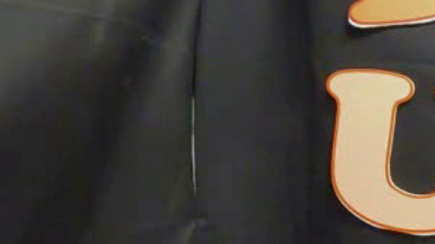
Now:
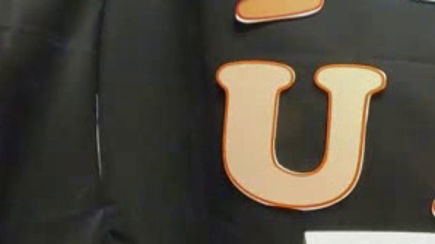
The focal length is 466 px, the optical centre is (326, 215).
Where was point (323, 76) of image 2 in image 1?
out of view
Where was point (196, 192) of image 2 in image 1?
[297, 208]
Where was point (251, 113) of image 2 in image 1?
[365, 126]
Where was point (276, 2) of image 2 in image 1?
[393, 6]
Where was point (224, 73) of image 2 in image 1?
[335, 82]
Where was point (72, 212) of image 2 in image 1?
[161, 224]
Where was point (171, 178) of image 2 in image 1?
[273, 193]
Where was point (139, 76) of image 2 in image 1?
[240, 81]
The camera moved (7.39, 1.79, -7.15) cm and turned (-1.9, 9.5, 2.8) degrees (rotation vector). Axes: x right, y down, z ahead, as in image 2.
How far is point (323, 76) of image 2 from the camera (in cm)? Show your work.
In image 1: out of view, so can't triangulate
Depth ~ 84.4 cm
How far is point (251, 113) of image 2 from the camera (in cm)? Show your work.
In image 1: (365, 126)
Lens distortion: too large to triangulate
Depth ~ 88.5 cm
